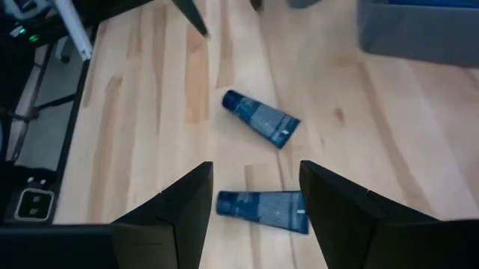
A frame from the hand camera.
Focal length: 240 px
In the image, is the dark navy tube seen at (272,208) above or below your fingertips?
below

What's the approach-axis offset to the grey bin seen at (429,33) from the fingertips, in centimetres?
approx. 17.4 centimeters

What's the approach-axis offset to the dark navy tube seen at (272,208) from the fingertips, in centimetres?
approx. 12.3 centimeters

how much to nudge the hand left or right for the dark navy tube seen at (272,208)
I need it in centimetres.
right by 2.6 centimeters

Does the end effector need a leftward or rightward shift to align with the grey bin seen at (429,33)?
right

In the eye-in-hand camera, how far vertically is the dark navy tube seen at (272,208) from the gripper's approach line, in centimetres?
down by 11.4 centimeters

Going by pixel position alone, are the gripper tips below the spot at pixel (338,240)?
no

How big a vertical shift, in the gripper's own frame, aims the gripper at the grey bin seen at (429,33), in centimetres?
up by 6.4 centimeters

